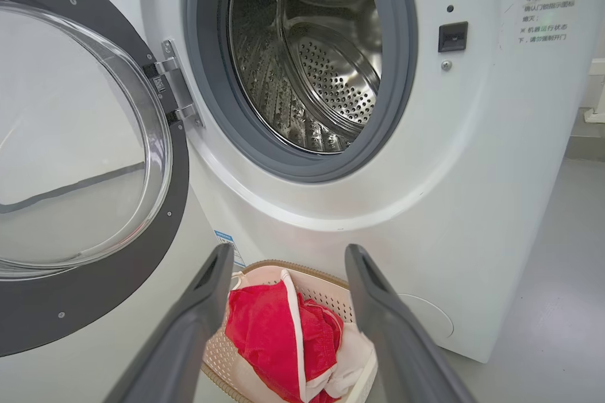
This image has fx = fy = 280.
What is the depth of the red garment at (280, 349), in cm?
43.5
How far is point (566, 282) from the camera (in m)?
0.508
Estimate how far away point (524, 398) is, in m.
0.379
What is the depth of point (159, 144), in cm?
47.0
